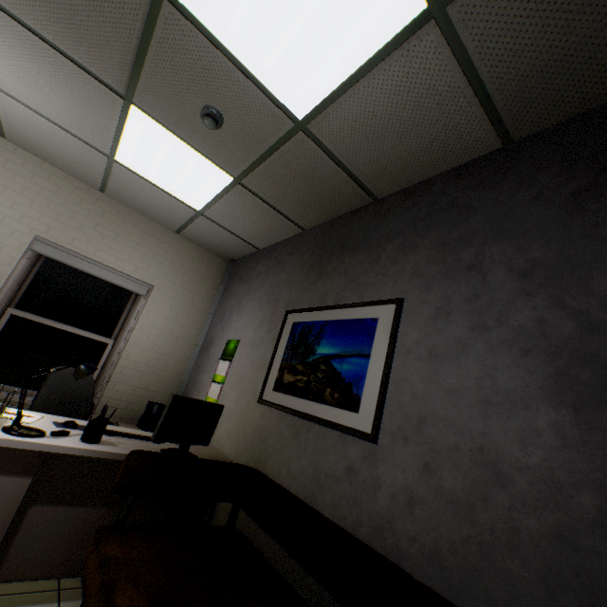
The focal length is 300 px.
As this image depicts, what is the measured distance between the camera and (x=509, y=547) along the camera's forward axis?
3.71 ft

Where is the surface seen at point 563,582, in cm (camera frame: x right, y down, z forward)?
(86, 92, 100)

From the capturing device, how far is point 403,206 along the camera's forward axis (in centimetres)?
236

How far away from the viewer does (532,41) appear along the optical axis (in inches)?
54.9

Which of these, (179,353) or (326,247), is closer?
(326,247)

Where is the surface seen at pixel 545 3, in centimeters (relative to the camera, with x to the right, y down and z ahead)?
(102, -126, 127)

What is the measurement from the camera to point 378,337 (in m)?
1.99

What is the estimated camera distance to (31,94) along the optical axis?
262cm

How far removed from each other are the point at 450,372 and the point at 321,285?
142 centimetres

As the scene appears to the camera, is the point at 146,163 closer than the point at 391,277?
No

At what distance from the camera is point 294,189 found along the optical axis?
111 inches

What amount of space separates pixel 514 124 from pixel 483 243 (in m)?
0.72

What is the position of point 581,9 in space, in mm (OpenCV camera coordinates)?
(1155, -1221, 1259)

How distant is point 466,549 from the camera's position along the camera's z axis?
1223 millimetres

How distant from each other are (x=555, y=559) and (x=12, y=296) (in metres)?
4.86

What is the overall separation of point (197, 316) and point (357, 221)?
9.68 ft

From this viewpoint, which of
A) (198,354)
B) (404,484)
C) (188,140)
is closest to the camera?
(404,484)

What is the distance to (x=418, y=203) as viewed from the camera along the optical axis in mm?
2242

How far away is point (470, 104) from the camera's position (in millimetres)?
1721

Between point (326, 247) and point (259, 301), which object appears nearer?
point (326, 247)

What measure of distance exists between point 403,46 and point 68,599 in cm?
371

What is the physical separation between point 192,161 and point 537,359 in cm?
302

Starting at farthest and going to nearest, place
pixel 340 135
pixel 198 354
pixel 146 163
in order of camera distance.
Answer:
pixel 198 354, pixel 146 163, pixel 340 135
